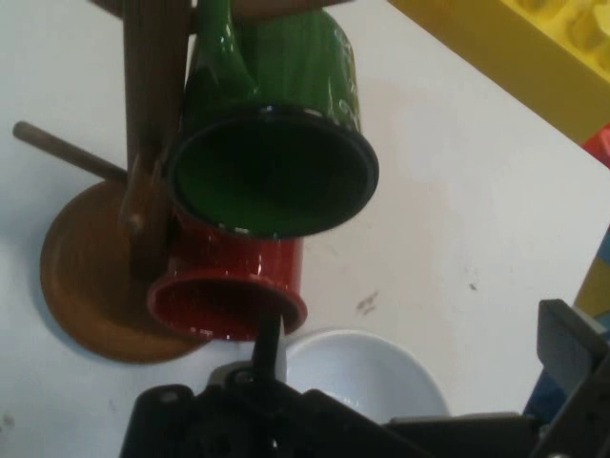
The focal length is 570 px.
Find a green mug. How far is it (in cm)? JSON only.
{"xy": [272, 161], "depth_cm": 29.9}
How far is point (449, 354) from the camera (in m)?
0.489
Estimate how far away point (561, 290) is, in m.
0.547
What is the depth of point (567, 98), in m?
0.921
